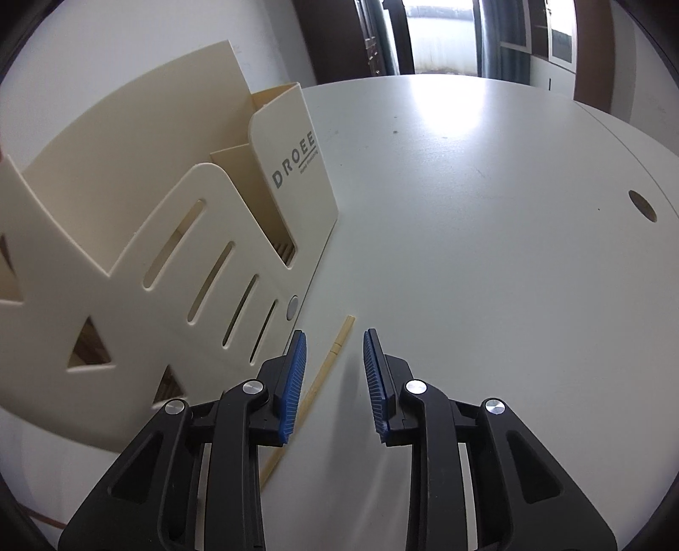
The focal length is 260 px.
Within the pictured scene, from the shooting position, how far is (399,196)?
0.719 feet

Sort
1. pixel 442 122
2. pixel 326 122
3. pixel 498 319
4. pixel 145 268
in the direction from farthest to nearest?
pixel 326 122
pixel 442 122
pixel 498 319
pixel 145 268

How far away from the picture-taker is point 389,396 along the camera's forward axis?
73 millimetres

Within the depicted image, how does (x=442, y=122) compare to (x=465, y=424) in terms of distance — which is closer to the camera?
(x=465, y=424)

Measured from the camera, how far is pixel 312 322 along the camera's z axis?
0.16 m

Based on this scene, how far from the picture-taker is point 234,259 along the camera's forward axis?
3.85 inches

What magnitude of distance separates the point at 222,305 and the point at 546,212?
0.863ft

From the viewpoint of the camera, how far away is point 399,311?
160 millimetres

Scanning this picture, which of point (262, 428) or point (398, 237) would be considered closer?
point (262, 428)

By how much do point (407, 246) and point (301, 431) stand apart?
0.14 metres

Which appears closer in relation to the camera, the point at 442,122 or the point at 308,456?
the point at 308,456

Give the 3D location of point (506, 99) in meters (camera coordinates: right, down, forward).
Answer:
(0.328, -0.349, 0.348)

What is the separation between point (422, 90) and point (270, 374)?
53.7 centimetres

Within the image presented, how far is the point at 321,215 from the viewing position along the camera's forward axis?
17.1 cm

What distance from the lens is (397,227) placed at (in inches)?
7.88

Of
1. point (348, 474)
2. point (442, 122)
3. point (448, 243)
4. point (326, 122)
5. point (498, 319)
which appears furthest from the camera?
point (326, 122)

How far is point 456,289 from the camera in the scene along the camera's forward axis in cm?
16.2

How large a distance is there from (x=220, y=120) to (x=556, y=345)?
245 millimetres

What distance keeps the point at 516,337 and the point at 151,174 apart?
8.65 inches

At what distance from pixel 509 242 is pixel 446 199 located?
0.07 m

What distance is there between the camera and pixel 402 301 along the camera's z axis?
0.16 m

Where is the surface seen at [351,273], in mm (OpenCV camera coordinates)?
(7, -2, 179)

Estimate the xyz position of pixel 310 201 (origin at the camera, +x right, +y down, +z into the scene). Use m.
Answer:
(-0.019, -0.046, 0.153)
